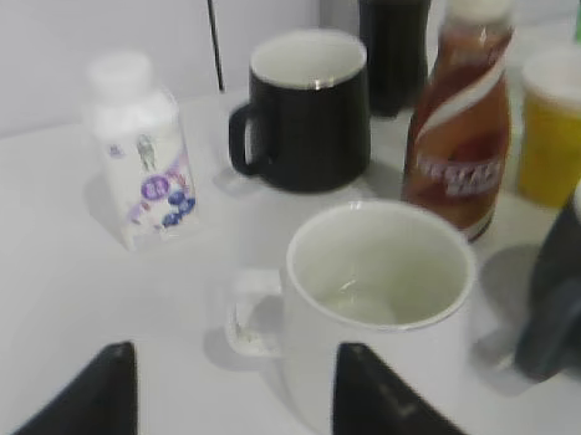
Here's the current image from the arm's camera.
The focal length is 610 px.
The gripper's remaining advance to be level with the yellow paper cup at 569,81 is 309 mm.
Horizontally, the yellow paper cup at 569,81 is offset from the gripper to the right.
